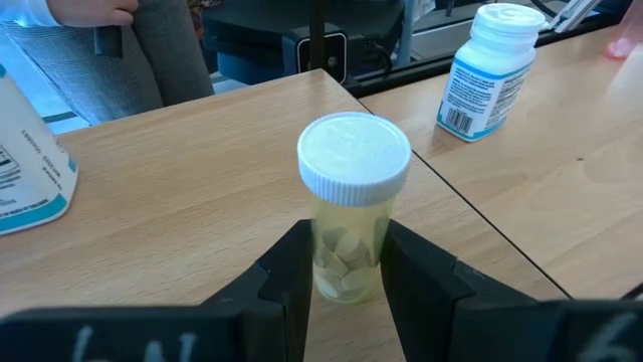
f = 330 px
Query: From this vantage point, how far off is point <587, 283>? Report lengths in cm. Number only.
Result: 16.2
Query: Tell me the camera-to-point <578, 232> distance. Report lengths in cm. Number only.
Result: 18.3
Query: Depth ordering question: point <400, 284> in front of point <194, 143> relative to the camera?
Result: Yep
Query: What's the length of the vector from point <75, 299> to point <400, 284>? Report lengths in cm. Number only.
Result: 10.7
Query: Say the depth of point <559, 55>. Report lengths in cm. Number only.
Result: 34.0
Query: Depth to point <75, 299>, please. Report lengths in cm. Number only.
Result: 10.8
